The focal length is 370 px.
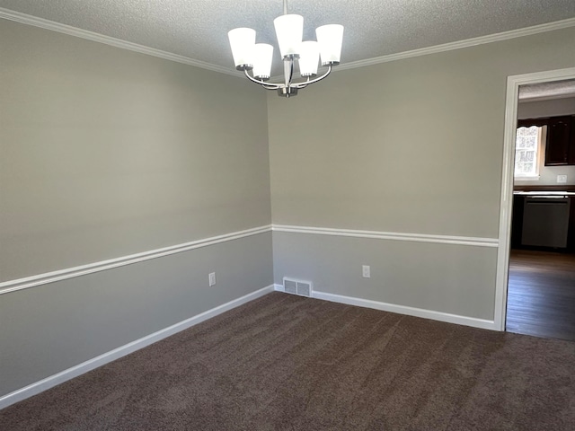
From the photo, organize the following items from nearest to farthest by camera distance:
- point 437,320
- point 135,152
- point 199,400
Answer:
point 199,400 < point 135,152 < point 437,320

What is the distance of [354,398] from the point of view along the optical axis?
7.40 feet

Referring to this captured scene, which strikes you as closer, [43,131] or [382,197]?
[43,131]

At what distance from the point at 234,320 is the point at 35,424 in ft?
5.48

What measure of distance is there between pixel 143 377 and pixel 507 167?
10.3 ft

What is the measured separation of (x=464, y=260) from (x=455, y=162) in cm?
84

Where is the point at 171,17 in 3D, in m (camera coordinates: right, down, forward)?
(-0.72, -1.22, 2.28)

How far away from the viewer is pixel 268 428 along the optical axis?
201 centimetres

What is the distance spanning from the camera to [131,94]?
9.10 ft

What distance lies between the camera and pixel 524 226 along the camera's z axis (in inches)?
233

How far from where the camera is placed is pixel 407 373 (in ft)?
8.18

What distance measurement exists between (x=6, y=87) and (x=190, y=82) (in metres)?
1.37

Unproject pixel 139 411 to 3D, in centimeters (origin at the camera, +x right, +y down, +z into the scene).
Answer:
(-88, 117, 219)

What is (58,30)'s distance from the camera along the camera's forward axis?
7.70 feet

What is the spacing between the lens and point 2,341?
7.24 feet

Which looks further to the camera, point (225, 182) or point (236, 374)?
point (225, 182)

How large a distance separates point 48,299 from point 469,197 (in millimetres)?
3228

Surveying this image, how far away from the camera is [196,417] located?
2.13m

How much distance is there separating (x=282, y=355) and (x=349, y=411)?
0.78 m

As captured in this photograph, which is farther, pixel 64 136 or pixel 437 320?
pixel 437 320

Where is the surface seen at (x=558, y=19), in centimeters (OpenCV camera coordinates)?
(184, -134, 251)

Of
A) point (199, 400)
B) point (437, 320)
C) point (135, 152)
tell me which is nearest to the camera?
point (199, 400)

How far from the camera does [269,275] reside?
421 centimetres
